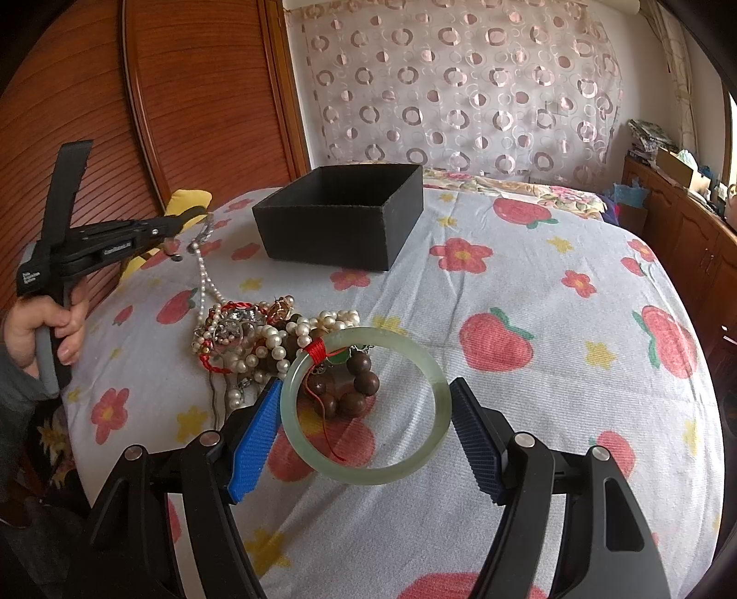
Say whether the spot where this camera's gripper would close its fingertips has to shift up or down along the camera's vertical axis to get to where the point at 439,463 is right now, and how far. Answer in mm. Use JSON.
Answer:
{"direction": "down", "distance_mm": 34}

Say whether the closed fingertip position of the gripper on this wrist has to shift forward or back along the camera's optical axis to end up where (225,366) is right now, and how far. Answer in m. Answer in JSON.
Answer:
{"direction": "forward", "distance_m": 0.037}

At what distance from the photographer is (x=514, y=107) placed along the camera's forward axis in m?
1.323

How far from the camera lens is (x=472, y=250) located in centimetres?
23.8

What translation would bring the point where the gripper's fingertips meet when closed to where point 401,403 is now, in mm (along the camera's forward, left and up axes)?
(12, -17, -12)

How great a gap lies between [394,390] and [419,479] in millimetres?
51

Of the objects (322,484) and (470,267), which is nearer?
(322,484)

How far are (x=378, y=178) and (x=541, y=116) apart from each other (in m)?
1.888

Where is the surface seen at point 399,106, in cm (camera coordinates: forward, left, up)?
(162.6, -22.6, 144.6)

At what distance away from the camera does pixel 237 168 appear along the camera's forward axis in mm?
950

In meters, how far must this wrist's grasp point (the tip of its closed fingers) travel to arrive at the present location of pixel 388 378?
0.026

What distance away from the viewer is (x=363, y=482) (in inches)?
3.53

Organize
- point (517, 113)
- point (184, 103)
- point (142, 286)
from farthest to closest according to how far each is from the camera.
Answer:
1. point (517, 113)
2. point (184, 103)
3. point (142, 286)

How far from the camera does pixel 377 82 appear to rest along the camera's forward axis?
1.532m

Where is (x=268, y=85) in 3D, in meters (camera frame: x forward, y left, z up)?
(0.926, 0.449, 1.021)

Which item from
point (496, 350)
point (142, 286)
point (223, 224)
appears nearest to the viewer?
point (496, 350)

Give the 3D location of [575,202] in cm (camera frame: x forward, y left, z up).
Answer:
(88.2, -86.2, 44.7)

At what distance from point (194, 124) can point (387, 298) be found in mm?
1013

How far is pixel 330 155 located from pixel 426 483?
2.415 m

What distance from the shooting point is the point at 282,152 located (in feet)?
3.811

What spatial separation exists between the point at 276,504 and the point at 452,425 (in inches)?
3.69

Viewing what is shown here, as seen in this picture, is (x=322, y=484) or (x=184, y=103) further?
(x=184, y=103)

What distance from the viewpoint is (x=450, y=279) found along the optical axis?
211 millimetres

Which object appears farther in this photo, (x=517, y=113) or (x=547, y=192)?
(x=517, y=113)

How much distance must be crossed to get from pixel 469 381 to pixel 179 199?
0.748 meters

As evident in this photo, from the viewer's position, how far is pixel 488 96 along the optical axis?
1342 mm

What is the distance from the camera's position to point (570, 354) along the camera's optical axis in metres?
0.144
